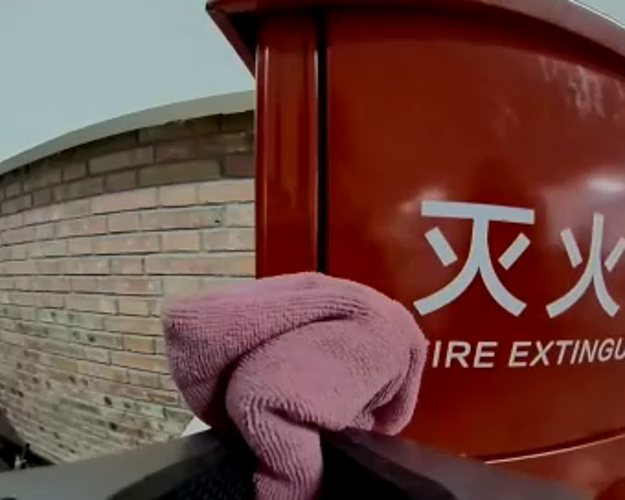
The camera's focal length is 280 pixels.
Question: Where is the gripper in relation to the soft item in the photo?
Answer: The gripper is at the bottom of the view, with the pink cloth held between its jaws.

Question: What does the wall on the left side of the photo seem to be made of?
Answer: Bricks

Question: How far would I have to move to get from the surface at x=438, y=462 to the surface at x=331, y=272 in a straight line? (in centimetres) Just the number.
Answer: 7.0

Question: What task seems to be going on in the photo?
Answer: A cloth is being held up to a red fire extinguisher cabinet, seemingly to wipe it.

Question: I want to know how far the bunched pink cloth seen at x=293, y=374 is from the box seen at x=537, y=245. (in centimetres) Just the number.
Answer: 10.3

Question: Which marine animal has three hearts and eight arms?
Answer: An octopus

